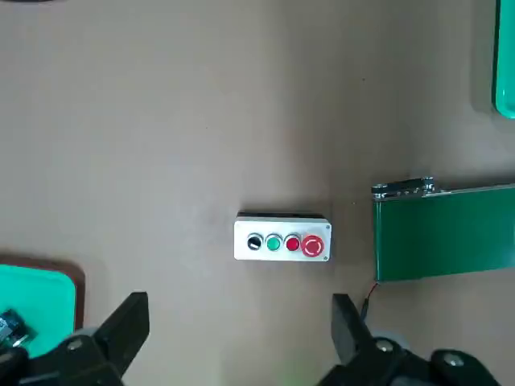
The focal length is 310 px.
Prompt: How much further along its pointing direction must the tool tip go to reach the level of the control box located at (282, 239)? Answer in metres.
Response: 0.38 metres.

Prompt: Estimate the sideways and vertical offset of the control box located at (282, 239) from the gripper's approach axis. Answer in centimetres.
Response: 4 centimetres to the right, 7 centimetres down.

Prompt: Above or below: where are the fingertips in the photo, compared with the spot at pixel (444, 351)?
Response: Above.

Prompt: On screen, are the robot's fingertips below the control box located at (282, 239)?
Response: Yes.

